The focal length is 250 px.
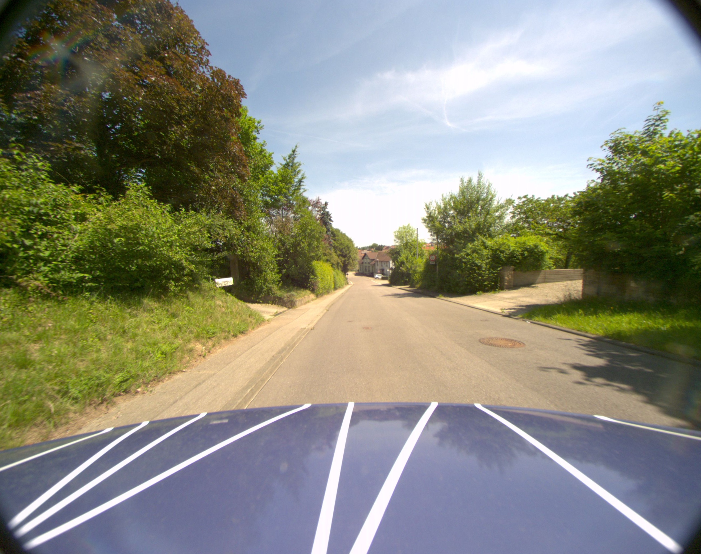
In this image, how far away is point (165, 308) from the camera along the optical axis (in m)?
5.16

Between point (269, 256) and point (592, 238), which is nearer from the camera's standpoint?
point (592, 238)

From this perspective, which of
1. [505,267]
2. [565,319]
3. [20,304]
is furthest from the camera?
[505,267]

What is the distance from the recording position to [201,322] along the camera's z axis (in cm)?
543

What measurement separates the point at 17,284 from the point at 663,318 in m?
12.3

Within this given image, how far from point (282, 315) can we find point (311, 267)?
724 centimetres

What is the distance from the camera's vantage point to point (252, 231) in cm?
1084

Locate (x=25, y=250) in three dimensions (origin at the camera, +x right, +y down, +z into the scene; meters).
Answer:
(-4.80, -0.42, 3.62)

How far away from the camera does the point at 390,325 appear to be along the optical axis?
8.26 meters

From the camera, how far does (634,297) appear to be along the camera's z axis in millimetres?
7266

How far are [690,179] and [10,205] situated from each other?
12901 mm

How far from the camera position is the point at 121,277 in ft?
14.3

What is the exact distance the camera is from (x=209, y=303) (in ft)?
22.2

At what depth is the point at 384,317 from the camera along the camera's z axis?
9.80 meters

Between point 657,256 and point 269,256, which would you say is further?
point 269,256

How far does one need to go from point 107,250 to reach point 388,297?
1557 centimetres

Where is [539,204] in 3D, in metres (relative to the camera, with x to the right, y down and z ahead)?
(14.42, -5.79, 18.88)

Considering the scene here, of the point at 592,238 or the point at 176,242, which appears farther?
the point at 592,238

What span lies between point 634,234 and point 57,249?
12.8 metres

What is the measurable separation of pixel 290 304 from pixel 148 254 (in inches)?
300

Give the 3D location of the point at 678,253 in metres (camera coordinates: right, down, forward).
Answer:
(7.81, -0.63, 5.88)

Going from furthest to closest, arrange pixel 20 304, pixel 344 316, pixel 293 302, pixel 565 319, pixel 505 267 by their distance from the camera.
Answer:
pixel 505 267 > pixel 293 302 > pixel 344 316 > pixel 565 319 > pixel 20 304

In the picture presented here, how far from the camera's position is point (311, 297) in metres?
15.7
